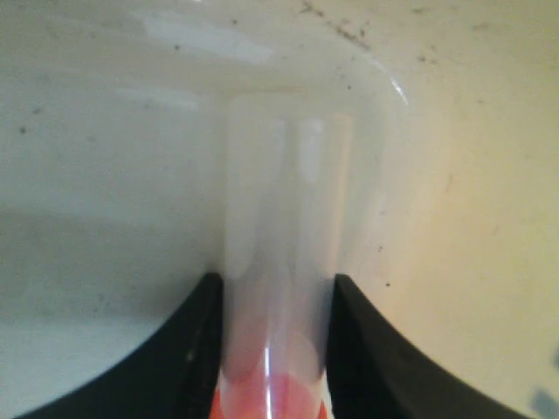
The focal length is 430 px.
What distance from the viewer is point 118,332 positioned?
111 mm

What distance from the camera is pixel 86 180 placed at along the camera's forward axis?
3.67 inches

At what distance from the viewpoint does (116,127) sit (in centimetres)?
9.2

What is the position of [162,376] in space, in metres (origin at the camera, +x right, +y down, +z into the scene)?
(-0.018, 0.030, 0.069)

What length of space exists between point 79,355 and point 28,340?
1.3cm

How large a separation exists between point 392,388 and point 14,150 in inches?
3.24

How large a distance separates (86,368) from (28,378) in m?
0.013

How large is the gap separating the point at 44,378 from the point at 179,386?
6.1 centimetres

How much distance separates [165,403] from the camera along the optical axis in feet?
0.202

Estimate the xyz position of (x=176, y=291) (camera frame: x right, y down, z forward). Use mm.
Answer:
(-27, 26, 113)

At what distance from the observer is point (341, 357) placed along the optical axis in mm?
77

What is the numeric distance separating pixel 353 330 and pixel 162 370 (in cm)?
3.8

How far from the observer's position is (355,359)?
0.252 feet

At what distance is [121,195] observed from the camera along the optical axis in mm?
97

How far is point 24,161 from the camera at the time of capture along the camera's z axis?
0.286 feet

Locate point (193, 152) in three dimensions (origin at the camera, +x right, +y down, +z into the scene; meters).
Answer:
(-0.020, -0.009, 0.101)

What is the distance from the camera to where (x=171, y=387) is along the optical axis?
0.218 feet
